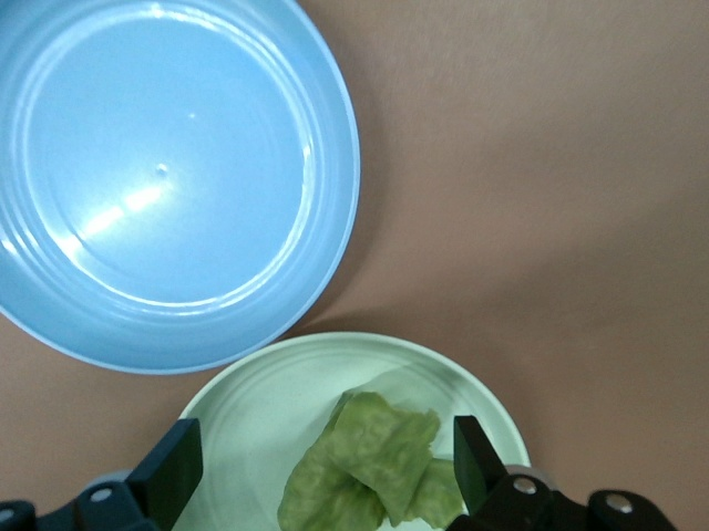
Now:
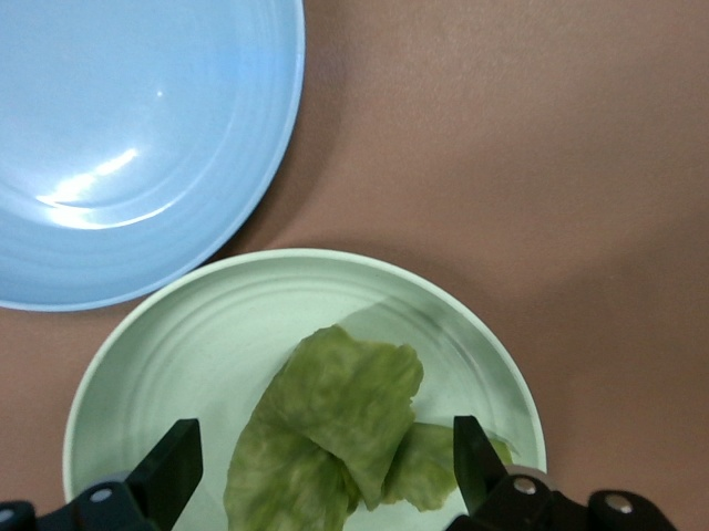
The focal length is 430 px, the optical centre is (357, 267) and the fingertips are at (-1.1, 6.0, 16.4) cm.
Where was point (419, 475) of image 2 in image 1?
[433, 500]
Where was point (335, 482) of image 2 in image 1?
[368, 507]
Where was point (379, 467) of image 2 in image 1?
[404, 497]
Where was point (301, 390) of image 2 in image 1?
[349, 442]
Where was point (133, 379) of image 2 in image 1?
[207, 421]
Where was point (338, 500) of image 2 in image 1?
[371, 521]
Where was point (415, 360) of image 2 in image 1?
[436, 418]
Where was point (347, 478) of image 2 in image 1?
[376, 502]
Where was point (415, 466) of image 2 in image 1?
[430, 493]
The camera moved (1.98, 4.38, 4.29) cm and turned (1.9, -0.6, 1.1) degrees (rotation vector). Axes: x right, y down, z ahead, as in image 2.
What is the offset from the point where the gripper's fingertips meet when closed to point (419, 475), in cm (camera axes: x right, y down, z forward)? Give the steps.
Match in image 1: (433, 500)
Lens distortion: small
Without the rotation = (433, 500) rotated by (-1.9, 0.6, -1.1) degrees = (444, 518)
Disparity in y = 518 - 475 = 43 px
Pixels from centre = 518 - 267 = 251 px
Depth = (focal length * move down - pixels from centre * move ahead) / disparity = (430 * 4.38 - 251 * 4.29) / 43 = (1883.4 - 1076.79) / 43 = 806.61 / 43 = 18.8 cm
Right of the camera = (x - centre x) * depth / focal length = (419 - 357) * 18.8 / 430 = 2.7 cm
Down from the camera = (y - centre y) * depth / focal length = (475 - 267) * 18.8 / 430 = 9.1 cm
Offset = (right, down, depth) - fingertips = (2.7, 9.1, 18.8) - (-1.1, 6.0, 16.4) = (3.8, 3.1, 2.4) cm
Between the fingers? no
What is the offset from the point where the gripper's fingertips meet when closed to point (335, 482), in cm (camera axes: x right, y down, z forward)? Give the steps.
Match in image 1: (368, 507)
Lens distortion: small
Without the rotation = (368, 507) rotated by (-1.9, 0.6, -1.1) degrees = (378, 526)
Disparity in y = 526 - 482 = 44 px
Pixels from centre = 526 - 267 = 259 px
Depth = (focal length * move down - pixels from centre * move ahead) / disparity = (430 * 4.38 - 259 * 4.29) / 44 = (1883.4 - 1111.11) / 44 = 772.29 / 44 = 17.6 cm
Right of the camera ~ -0.9 cm
Down from the camera ~ 9.0 cm
Offset = (right, down, depth) - fingertips = (-0.9, 9.0, 17.6) - (-1.1, 6.0, 16.4) = (0.2, 3.0, 1.2) cm
Between the fingers? no
